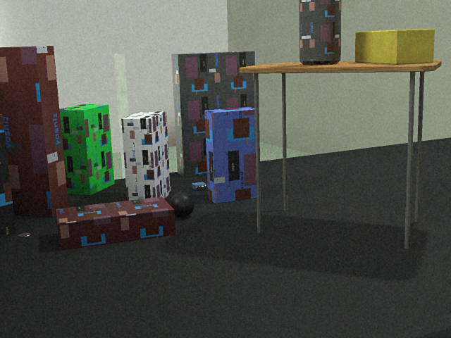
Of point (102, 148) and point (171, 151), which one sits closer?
point (102, 148)

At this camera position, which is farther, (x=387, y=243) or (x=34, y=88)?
(x=34, y=88)

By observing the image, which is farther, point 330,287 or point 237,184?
point 237,184

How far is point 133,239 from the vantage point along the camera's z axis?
908mm

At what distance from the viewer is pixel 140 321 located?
643 millimetres

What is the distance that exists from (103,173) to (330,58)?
57.8 centimetres

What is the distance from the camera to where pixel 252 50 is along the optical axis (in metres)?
5.900

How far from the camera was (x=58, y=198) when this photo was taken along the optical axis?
1.061m

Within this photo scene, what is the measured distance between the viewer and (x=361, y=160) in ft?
4.726

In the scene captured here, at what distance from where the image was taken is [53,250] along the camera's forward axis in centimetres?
87.7

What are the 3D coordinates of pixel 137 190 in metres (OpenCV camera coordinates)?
(-0.163, 0.040, 1.091)

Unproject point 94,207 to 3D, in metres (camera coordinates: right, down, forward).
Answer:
(-0.211, 0.062, 0.945)

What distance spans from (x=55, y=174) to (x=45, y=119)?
10.1 cm

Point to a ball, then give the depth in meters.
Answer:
(182, 204), 0.998 meters

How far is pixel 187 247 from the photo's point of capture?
87.0 cm

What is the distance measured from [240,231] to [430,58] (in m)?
0.381

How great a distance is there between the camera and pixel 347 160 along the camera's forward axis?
143.8 cm

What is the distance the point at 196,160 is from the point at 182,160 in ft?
0.106
